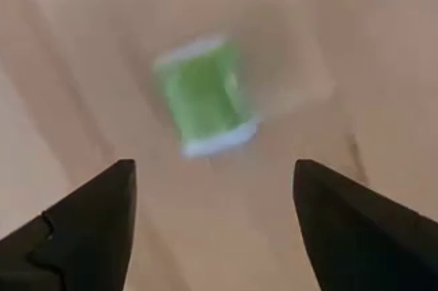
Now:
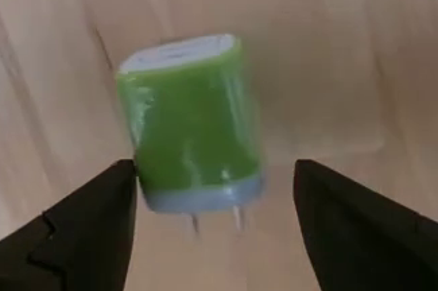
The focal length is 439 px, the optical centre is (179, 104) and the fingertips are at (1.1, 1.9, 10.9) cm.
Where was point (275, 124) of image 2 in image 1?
[256, 82]
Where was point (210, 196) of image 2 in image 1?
[220, 142]
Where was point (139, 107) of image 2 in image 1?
[165, 92]
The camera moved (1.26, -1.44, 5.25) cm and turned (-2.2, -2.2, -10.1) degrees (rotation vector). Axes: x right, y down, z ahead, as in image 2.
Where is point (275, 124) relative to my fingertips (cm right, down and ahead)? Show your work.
Match in image 1: (256, 82)
Lens distortion: small
With the camera's turn undone = (256, 82) rotated by (2.2, 2.2, 10.1) degrees = (278, 80)
Disparity in y = 80 - 124 = -44 px
Pixels from centre = 80 - 104 = -24 px
Depth = (focal length · move down - pixels from centre · move ahead) / disparity = (439 · (-1.44) - (-24) · 5.25) / (-44) = (-632.16 - (-126)) / (-44) = -506.16 / (-44) = 11.5 cm
Right of the camera = (x - centre x) · depth / focal length = (275 - 179) · 11.5 / 439 = 2.5 cm
Down from the camera = (y - centre y) · depth / focal length = (124 - 104) · 11.5 / 439 = 0.5 cm
Offset = (right, down, depth) - fingertips = (2.5, 0.5, 11.5) - (1.1, 1.9, 10.9) = (1.4, -1.4, 0.6) cm
If I closed now, would that point be between the fingertips? maybe
